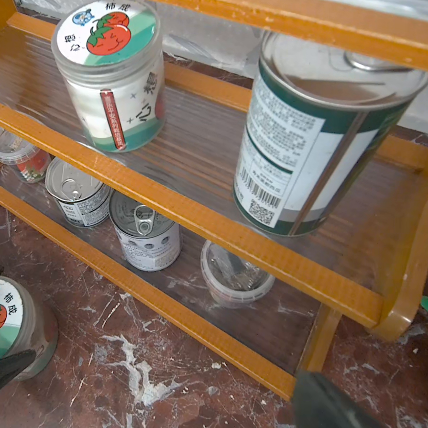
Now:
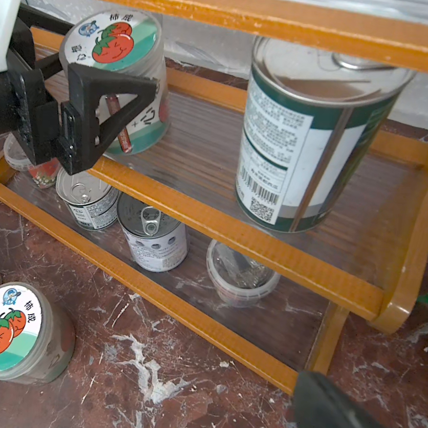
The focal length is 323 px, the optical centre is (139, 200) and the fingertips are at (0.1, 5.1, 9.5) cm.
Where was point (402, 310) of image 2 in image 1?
[404, 319]
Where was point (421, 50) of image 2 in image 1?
out of view
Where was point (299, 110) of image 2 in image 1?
[310, 112]
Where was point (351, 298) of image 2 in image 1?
[351, 305]
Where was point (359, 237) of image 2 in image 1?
[352, 239]
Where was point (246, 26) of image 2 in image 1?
[257, 20]
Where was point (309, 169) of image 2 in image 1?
[315, 173]
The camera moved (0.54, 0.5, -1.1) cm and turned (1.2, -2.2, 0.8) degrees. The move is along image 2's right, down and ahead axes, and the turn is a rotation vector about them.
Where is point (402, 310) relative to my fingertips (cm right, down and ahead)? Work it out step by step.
Same point in image 1: (404, 319)
Lens distortion: small
Without the rotation = (404, 319) rotated by (-1.2, 2.2, -0.8) degrees = (429, 327)
Shift in x = 429 - 402 = 27 px
Pixels from centre = 429 - 139 = 290 px
Depth = (focal length * move right - pixels from centre * move ahead) / shift = (323 * 0.54 - 290 * (-1.1)) / 27 = (174.42 - (-319)) / 27 = 493.42 / 27 = 18.3 cm
Right of the camera: about 15.0 cm
Down from the camera: about 5.8 cm
Offset = (right, down, depth) - fingertips = (15.0, 5.8, 18.3) - (0.1, 5.1, 9.5) = (14.9, 0.7, 8.8) cm
Is that point where the fingertips would close? no
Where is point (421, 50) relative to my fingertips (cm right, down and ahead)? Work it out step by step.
Same point in image 1: out of view, so can't triangulate
Depth by eye: about 12.3 cm
Right of the camera: about 10.8 cm
Down from the camera: about -5.4 cm
Offset = (right, down, depth) - fingertips = (10.8, -5.4, 12.3) - (0.1, 5.1, 9.5) = (10.7, -10.5, 2.8) cm
Is that point where the fingertips would close? no
